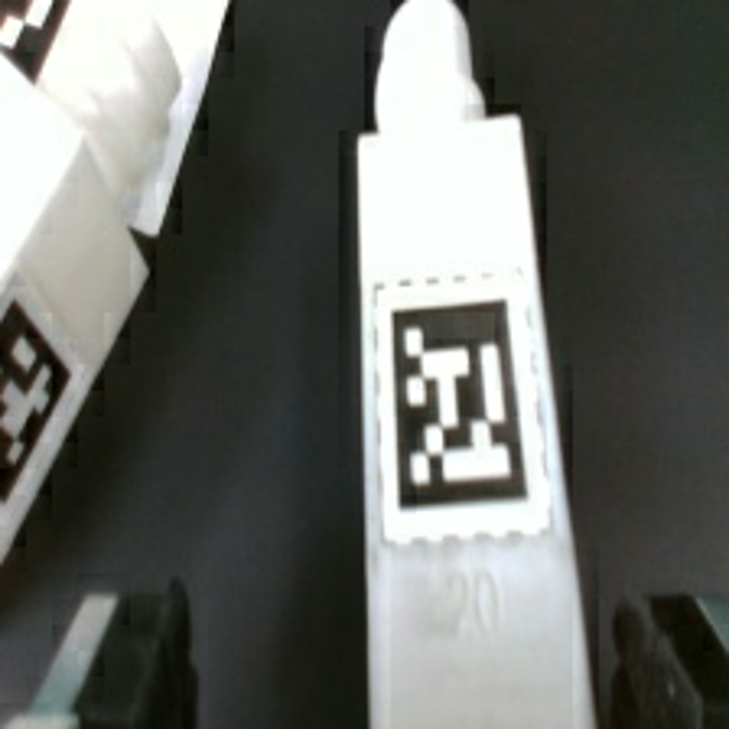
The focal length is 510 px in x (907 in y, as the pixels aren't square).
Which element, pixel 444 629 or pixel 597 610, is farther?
pixel 597 610

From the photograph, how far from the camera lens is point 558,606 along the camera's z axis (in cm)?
7.2

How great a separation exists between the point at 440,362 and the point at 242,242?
0.065 metres

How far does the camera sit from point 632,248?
0.400ft

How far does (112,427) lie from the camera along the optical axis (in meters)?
0.117

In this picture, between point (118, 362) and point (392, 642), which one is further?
point (118, 362)

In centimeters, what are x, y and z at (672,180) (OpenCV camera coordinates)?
(7.4, -2.4, 12.6)

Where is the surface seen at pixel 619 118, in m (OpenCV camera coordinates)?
(0.064, -0.034, 0.132)

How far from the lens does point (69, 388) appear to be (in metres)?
0.113

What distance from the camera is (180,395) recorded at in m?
0.119

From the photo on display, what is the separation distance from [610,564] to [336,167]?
0.082 meters

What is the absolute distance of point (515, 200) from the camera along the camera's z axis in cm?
9.0

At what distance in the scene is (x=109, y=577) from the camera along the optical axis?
0.109 meters

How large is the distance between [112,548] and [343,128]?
79mm

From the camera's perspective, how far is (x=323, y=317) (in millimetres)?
122

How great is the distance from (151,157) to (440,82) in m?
0.071

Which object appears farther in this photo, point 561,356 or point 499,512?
point 561,356

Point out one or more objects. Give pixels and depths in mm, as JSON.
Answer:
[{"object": "white leg", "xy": [453, 359], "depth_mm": 83}]
